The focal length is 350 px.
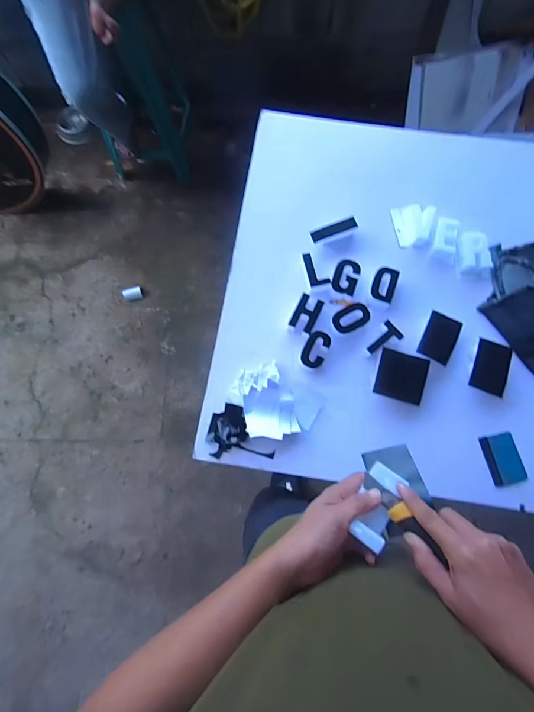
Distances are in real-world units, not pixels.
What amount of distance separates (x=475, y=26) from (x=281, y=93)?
2.676 feet

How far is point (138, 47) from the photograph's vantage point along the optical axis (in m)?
1.320

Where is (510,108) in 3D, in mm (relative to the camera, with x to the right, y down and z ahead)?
(1138, -1164, 1577)

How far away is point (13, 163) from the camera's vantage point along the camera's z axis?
1.392 meters

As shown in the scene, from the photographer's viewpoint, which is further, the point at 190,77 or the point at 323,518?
the point at 190,77

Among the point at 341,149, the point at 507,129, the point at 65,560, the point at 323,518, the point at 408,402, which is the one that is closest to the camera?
the point at 323,518

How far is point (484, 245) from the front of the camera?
2.586 feet

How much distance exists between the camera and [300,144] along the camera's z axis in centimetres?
93.9

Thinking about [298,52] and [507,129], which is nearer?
[298,52]

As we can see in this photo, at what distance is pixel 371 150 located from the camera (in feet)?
3.184

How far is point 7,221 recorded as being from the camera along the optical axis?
5.445ft

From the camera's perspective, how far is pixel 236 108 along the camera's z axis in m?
1.608

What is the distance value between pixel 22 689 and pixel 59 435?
31.97 inches

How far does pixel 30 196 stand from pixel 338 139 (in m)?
1.387

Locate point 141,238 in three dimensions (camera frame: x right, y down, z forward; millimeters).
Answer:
(-583, -551, 1623)

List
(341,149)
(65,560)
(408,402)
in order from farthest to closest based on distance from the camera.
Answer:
1. (65,560)
2. (341,149)
3. (408,402)

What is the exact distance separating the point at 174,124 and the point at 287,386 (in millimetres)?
1463

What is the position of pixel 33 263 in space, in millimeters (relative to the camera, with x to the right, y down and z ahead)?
(-1074, -433, 1624)

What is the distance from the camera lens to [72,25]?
1.004m

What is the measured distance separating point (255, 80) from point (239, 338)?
1.434m

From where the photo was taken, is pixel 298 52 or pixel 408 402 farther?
pixel 298 52

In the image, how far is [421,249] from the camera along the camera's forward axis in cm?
81.8

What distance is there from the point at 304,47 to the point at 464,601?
76.04 inches
